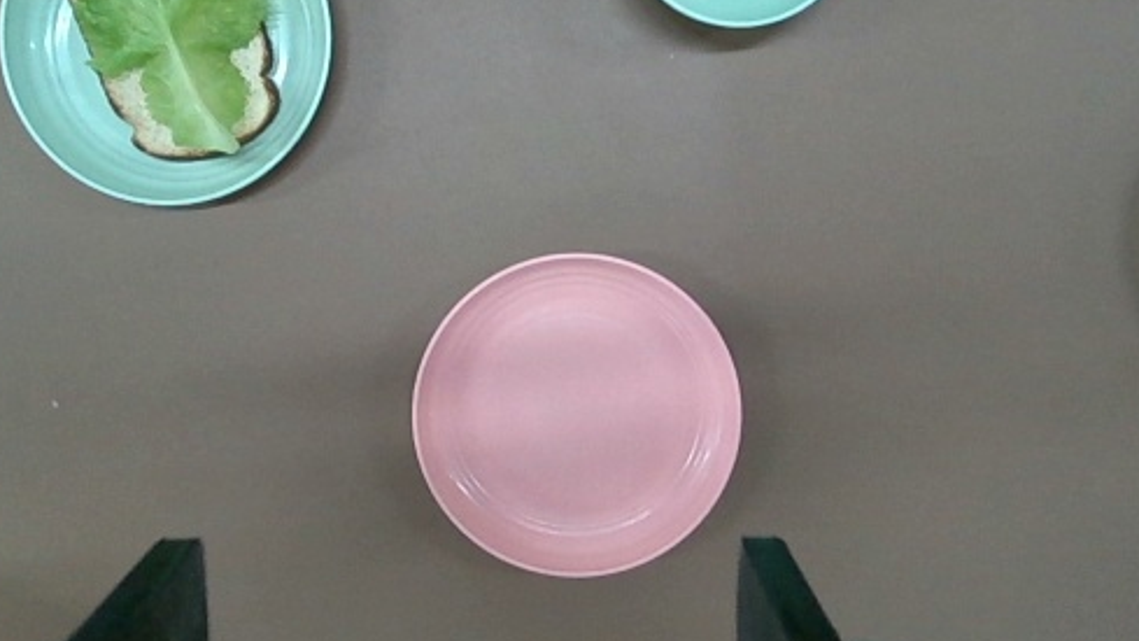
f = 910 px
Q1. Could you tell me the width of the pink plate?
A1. Approx. 19.7 cm

